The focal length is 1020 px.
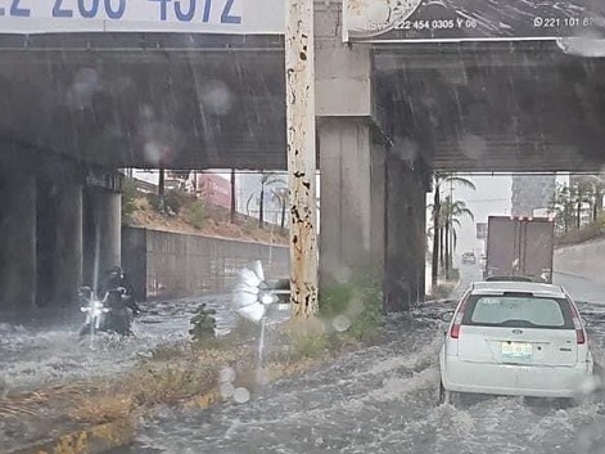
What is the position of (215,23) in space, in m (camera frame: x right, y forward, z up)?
(-1.56, 18.16, 3.61)

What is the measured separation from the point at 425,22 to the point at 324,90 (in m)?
2.52

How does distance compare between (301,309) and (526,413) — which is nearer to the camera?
(526,413)

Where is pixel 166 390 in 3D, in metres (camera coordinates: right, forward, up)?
(-1.48, 11.01, -1.77)

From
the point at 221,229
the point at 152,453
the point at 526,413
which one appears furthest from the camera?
the point at 221,229

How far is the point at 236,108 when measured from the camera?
25312 millimetres

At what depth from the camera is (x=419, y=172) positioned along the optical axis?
35.9m

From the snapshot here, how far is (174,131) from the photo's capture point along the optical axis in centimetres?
2903

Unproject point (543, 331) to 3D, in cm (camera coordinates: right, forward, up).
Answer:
(262, 1102, -113)

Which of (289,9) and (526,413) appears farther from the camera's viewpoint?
(289,9)

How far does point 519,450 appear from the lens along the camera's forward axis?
9.12m

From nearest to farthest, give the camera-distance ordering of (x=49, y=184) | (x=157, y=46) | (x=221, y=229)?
(x=157, y=46), (x=49, y=184), (x=221, y=229)

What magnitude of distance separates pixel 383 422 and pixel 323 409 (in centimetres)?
104

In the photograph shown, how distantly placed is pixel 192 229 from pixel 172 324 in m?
36.9

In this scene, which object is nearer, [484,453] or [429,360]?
[484,453]

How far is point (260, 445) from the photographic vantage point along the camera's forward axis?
30.4 ft

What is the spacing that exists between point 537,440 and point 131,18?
11.5 meters

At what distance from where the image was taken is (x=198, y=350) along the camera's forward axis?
14998 millimetres

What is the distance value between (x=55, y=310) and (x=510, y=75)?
17050 mm

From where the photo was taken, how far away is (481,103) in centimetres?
2443

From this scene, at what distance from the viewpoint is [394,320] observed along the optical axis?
2623cm

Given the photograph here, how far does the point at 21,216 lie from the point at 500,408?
23298mm

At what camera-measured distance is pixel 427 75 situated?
21255mm
